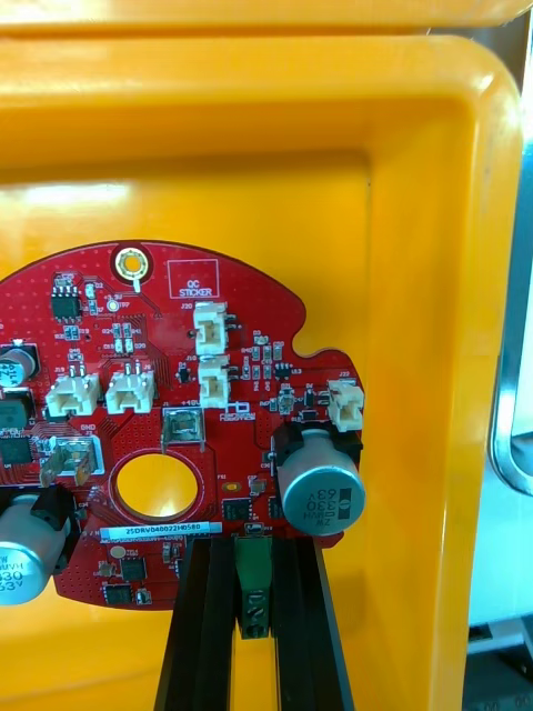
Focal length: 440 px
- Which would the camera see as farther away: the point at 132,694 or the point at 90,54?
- The point at 132,694
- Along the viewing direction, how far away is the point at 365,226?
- 19.1 centimetres
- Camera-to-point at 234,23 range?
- 10.7 centimetres
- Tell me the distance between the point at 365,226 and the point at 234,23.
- 10.4 centimetres
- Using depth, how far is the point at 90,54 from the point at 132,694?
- 29.2 centimetres
